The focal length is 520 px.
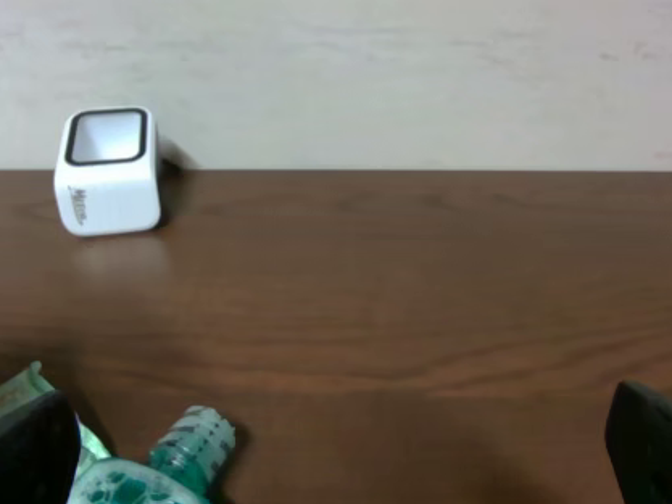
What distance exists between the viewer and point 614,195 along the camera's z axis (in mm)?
545

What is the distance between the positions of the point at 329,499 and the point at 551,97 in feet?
1.60

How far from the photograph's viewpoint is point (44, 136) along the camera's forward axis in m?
0.59

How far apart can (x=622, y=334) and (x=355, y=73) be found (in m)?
0.36

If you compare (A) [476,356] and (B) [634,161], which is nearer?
(A) [476,356]

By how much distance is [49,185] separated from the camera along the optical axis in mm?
575

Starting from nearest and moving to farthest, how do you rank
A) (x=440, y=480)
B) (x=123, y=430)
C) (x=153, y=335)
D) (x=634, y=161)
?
(x=440, y=480) → (x=123, y=430) → (x=153, y=335) → (x=634, y=161)

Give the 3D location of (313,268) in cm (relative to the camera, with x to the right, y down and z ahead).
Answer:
(-1.9, 1.3, 43.4)

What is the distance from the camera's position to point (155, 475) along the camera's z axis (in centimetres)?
22.9

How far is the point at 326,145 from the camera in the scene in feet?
1.94

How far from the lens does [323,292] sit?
0.41 metres

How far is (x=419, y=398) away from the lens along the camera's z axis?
0.31 meters

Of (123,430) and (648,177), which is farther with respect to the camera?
(648,177)

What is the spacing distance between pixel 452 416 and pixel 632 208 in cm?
34.9

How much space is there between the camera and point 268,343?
1.166 ft

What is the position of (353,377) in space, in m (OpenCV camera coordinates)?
(0.011, 0.078, 0.328)

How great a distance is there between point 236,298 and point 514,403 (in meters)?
0.21

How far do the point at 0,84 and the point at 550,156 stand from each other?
619 mm

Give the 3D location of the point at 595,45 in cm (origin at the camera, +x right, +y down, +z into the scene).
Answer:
(27.0, -21.5, 53.9)

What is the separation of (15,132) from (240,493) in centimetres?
52.7

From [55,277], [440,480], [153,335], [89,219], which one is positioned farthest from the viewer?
[89,219]

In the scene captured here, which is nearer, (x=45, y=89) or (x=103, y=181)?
(x=103, y=181)

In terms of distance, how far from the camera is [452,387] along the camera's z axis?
321 mm
